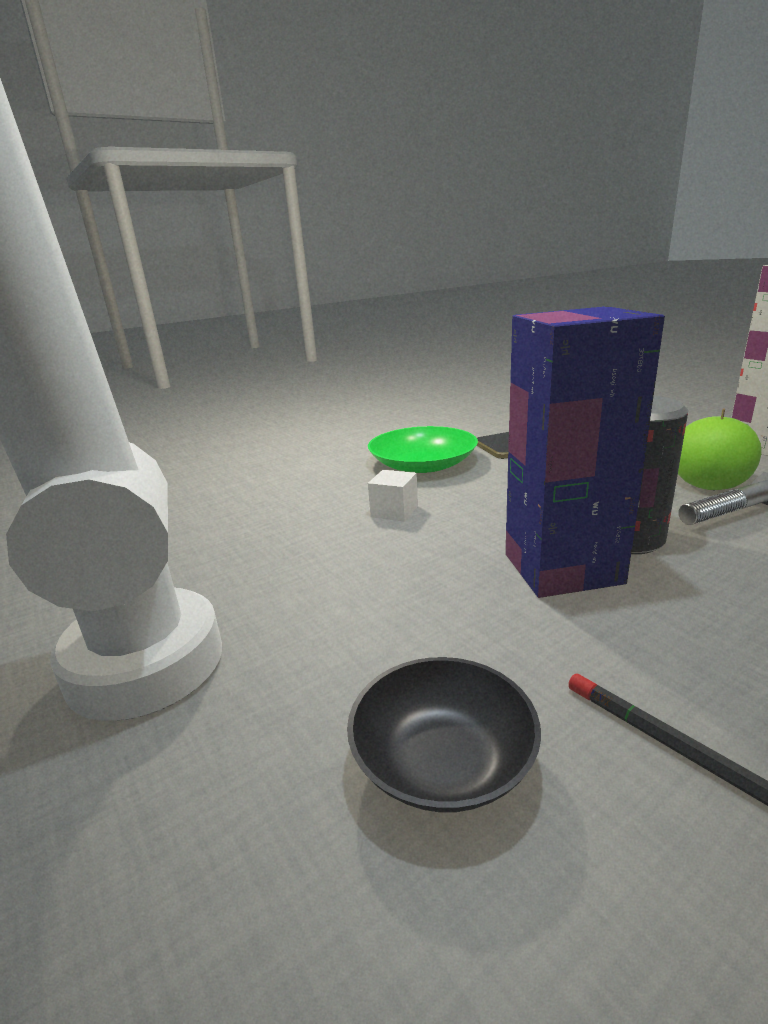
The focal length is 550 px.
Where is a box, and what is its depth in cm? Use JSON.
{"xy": [578, 443], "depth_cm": 37.0}
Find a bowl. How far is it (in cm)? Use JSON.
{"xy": [444, 733], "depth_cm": 30.4}
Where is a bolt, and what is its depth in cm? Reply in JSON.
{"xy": [726, 502], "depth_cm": 49.7}
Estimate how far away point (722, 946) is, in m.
0.209
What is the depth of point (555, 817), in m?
0.260
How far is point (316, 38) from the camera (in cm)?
264.4
